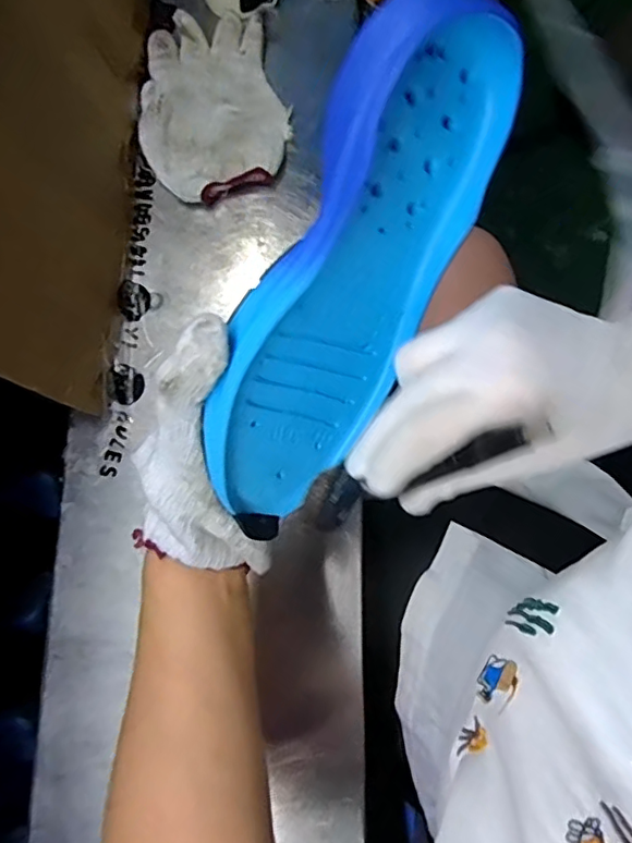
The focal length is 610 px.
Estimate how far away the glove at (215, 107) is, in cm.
56.5
